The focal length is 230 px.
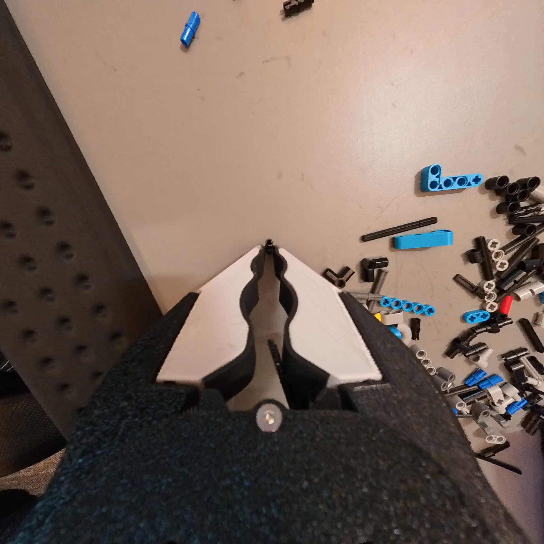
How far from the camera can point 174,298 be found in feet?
0.553

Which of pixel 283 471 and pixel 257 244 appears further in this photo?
pixel 257 244

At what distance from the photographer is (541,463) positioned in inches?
7.57

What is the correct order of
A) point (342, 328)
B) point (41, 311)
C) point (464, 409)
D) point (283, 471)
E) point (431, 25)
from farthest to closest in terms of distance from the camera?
point (464, 409) → point (41, 311) → point (431, 25) → point (342, 328) → point (283, 471)

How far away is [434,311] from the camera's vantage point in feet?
0.528

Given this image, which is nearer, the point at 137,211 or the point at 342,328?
the point at 342,328

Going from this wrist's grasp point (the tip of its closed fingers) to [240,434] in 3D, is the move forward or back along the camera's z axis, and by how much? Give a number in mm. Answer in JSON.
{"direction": "back", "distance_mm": 103}

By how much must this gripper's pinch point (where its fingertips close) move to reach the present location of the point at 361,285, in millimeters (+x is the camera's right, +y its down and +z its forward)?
(64, 25, 10)

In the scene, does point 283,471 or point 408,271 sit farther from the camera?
point 408,271

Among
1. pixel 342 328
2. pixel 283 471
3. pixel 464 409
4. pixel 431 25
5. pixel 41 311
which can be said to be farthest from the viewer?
pixel 464 409

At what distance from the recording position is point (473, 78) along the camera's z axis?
0.130m

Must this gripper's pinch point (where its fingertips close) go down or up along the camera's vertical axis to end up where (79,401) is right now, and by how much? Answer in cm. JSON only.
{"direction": "down", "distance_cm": 10.7}

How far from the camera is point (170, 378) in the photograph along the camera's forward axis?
0.064 metres

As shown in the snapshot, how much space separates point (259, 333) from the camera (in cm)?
17.4

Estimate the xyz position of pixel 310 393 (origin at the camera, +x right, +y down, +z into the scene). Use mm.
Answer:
(12, 38, 72)

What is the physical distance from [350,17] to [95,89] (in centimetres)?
15.3

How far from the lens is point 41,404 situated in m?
0.161

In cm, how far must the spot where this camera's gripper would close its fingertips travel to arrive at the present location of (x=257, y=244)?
1.1

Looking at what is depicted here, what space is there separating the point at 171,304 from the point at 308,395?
130 mm

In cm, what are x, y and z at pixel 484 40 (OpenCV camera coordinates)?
(11.7, -12.7, 12.6)

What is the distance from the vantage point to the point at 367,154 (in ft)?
0.465

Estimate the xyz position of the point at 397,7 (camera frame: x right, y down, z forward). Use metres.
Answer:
(0.068, -0.143, 0.123)

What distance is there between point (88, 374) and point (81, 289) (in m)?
0.061

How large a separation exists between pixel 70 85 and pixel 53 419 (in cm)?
22.2

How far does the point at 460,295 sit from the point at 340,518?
0.174m

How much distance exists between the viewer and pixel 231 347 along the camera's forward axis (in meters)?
0.072

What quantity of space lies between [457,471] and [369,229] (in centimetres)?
13.0
